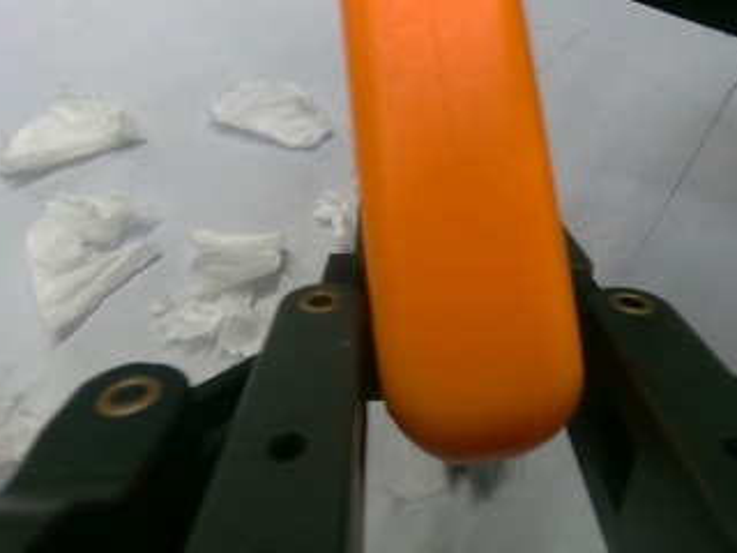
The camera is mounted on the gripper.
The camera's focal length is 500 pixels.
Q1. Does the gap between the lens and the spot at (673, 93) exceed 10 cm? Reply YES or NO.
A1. YES

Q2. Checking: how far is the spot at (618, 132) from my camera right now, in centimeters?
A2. 24.1 cm

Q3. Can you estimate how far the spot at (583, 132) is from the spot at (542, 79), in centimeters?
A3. 4.6 cm

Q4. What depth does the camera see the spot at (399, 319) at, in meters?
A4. 0.074 m

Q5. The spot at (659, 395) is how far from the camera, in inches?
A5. 2.3 in

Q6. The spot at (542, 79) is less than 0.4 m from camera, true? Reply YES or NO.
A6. YES

